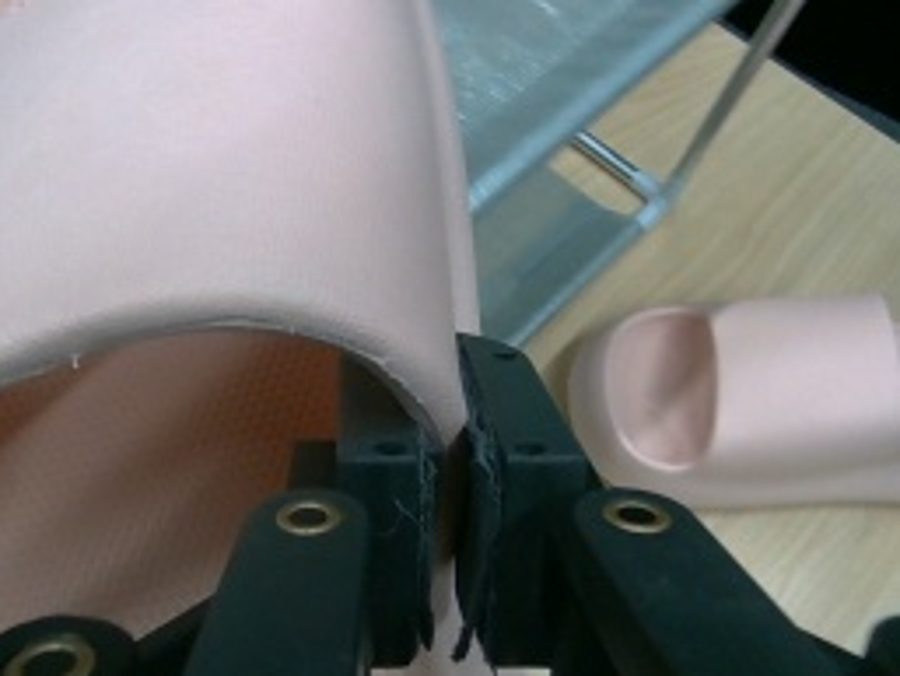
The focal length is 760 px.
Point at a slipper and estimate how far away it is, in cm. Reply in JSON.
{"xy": [779, 401], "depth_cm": 33.2}
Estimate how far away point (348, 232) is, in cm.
9.6
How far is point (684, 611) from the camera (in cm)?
6.3
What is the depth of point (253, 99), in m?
0.100
